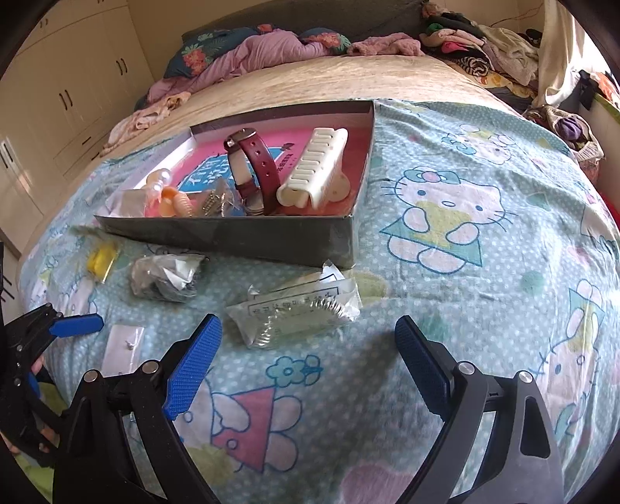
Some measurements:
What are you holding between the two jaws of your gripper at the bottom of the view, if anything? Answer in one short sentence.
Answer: I am not holding anything; the jaws are open and empty.
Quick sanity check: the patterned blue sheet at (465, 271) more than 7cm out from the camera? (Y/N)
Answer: Y
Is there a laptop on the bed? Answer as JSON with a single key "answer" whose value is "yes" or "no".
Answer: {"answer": "no"}
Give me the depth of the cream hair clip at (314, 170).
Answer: 14.9cm
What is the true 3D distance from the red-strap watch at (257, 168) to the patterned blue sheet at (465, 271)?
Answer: 13.9cm
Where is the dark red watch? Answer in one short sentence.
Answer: The dark red watch is in the open box, next to the cream hair clip.
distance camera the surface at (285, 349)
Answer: 12.4cm
